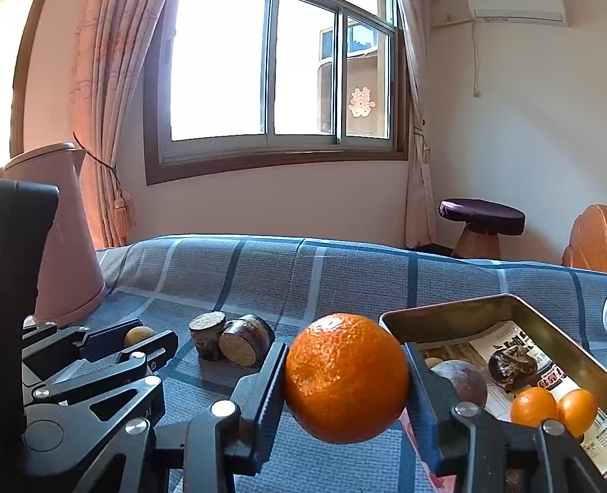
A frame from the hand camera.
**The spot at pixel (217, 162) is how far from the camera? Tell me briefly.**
It's roughly 1.21 m from the lens.

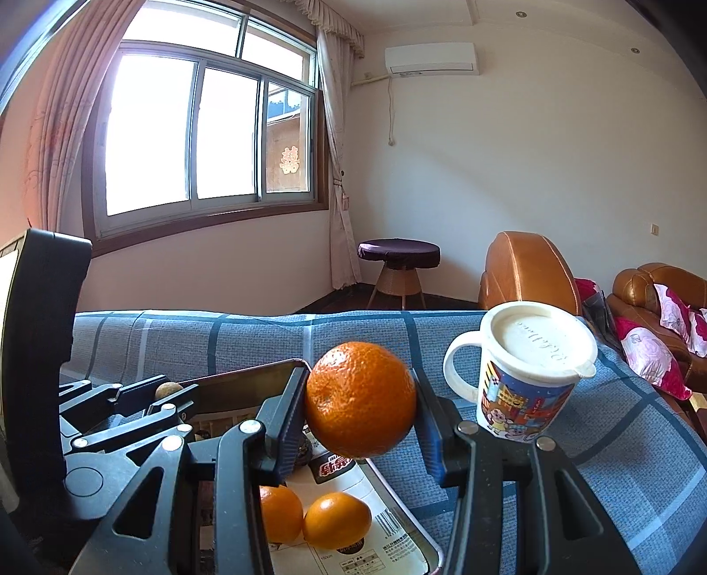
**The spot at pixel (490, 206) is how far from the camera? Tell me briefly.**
It's roughly 1.92 m from the lens.

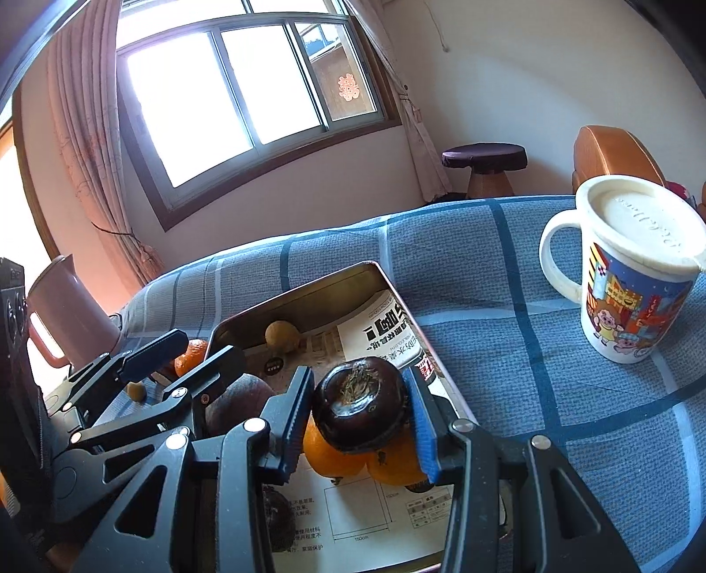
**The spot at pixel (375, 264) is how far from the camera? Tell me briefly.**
It's roughly 0.20 m from the lens.

